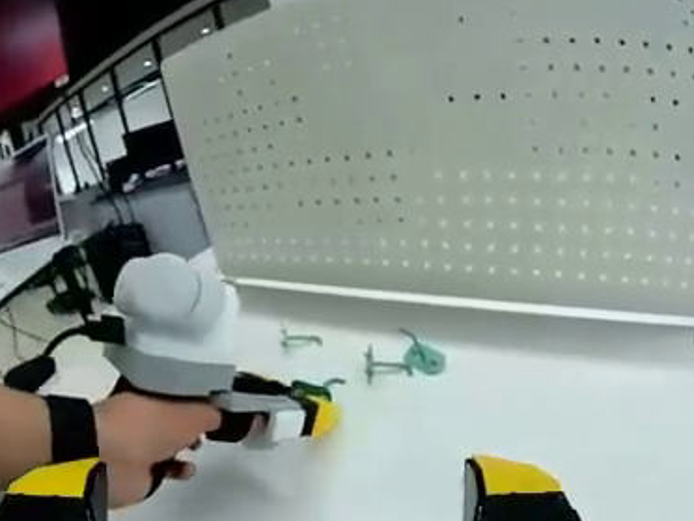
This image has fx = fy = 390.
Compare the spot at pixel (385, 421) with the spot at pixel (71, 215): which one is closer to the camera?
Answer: spot at pixel (385, 421)
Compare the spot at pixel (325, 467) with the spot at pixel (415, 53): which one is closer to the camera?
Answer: spot at pixel (325, 467)
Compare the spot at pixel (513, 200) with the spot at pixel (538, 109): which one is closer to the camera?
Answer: spot at pixel (538, 109)
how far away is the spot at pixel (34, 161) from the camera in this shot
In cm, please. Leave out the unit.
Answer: 63.1
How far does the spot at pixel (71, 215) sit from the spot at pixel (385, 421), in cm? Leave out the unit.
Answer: 537.4
